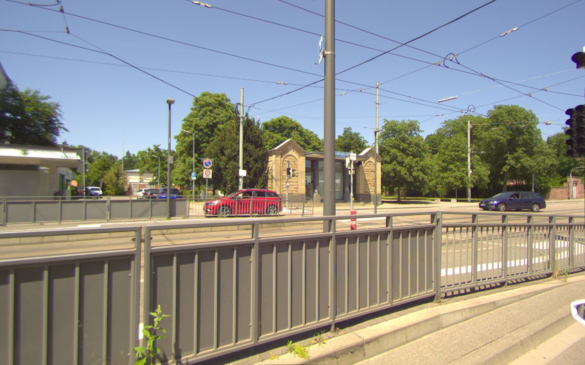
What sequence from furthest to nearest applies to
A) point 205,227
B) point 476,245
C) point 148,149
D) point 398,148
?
point 148,149 > point 398,148 > point 205,227 > point 476,245

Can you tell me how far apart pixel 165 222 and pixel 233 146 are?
46.6 ft

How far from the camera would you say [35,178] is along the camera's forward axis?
61.0 ft

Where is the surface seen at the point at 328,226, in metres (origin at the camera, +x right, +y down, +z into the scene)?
(1.33, 1.57, 11.82)

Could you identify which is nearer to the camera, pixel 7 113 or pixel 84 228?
pixel 84 228

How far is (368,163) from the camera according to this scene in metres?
29.5

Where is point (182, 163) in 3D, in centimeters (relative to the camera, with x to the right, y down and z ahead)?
(-1358, -245, 3628)

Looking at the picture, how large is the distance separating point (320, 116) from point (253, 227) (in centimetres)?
907

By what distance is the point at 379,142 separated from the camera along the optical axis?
35.1 metres

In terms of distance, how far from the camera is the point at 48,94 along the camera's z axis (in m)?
26.7

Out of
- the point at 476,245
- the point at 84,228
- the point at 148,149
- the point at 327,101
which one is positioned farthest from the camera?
the point at 148,149

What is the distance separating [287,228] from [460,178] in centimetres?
3626

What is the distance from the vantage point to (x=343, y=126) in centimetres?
4121

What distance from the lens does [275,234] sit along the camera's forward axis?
966 centimetres

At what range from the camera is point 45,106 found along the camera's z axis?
87.6 feet

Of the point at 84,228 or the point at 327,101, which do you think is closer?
the point at 327,101

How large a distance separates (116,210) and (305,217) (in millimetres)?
7682

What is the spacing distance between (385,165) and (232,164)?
53.8 ft

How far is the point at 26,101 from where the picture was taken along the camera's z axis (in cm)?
2427

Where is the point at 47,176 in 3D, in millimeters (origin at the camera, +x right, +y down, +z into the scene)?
(-17839, -564, 21661)

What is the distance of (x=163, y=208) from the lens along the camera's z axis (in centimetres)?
1219

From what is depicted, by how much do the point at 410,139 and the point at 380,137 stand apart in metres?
3.49

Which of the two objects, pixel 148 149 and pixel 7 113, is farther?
pixel 148 149
